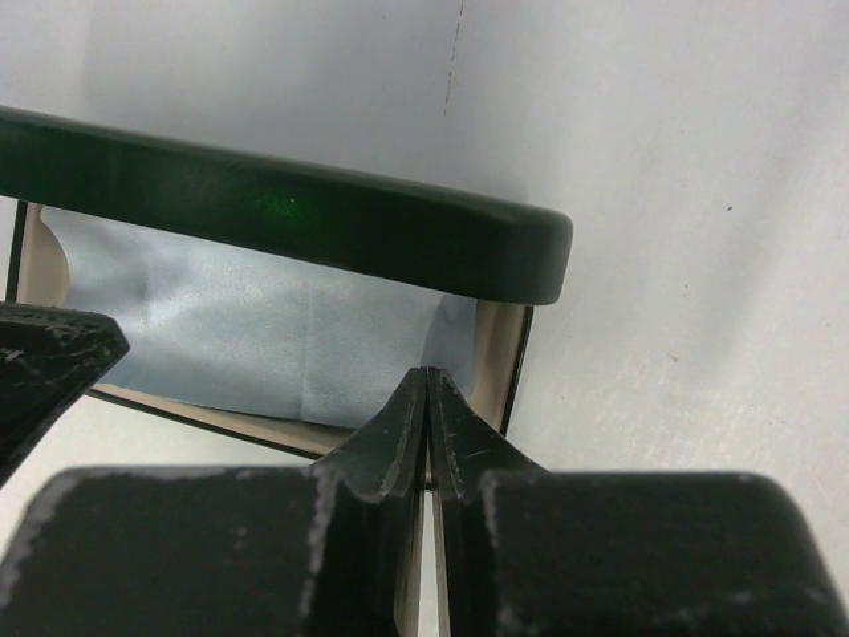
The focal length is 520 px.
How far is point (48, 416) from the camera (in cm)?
13.1
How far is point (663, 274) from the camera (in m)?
0.147
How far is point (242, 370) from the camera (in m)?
0.169
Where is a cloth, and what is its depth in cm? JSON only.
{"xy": [243, 331], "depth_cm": 16.8}
